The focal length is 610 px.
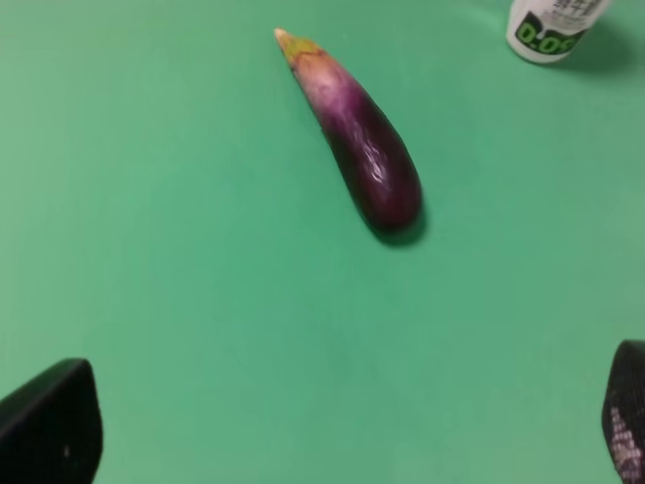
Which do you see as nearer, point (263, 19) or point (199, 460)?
point (199, 460)

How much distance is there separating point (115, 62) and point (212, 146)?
85mm

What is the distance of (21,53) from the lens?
0.374m

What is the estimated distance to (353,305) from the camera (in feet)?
1.060

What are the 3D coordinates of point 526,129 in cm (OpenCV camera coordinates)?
(12.8, -6.8, 38.7)

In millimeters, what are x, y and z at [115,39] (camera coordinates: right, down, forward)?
(-129, -124, 386)

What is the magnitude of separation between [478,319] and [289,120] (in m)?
0.160

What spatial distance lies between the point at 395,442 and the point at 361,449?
1.7 centimetres

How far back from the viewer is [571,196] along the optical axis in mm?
368

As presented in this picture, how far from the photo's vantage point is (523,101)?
39.6cm

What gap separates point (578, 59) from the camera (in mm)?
419

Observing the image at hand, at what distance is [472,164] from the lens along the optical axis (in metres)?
0.371

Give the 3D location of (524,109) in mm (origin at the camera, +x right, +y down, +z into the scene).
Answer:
(129, -82, 394)

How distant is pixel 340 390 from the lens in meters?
0.302

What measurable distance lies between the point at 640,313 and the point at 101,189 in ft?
0.993

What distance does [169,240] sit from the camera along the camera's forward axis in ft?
1.080

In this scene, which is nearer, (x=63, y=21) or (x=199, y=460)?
(x=199, y=460)

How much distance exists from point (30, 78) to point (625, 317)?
0.365m

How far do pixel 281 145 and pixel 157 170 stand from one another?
0.073 meters

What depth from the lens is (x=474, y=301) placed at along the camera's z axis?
33.1 cm
